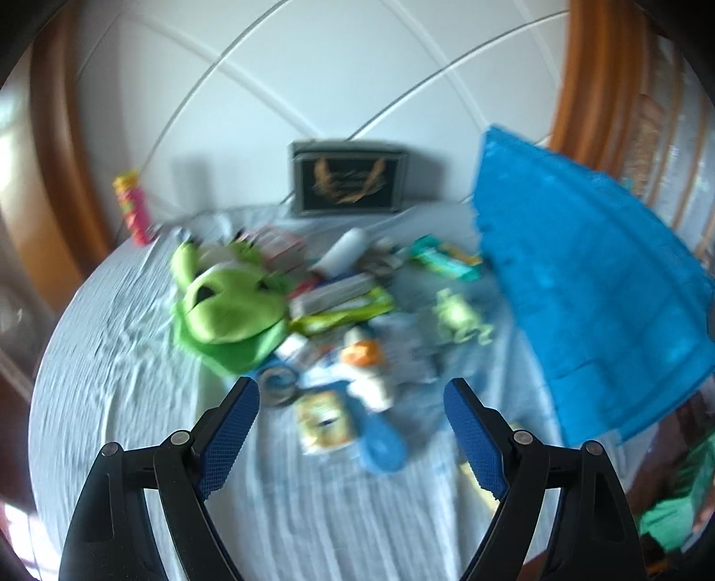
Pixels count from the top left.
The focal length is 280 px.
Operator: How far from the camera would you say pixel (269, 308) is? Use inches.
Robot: 13.5in
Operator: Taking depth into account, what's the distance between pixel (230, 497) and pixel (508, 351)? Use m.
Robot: 0.457m
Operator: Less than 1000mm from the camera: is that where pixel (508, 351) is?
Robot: yes
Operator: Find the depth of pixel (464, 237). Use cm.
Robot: 64.3cm
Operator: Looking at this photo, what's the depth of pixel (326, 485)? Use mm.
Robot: 262mm
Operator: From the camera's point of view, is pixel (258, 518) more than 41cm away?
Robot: no
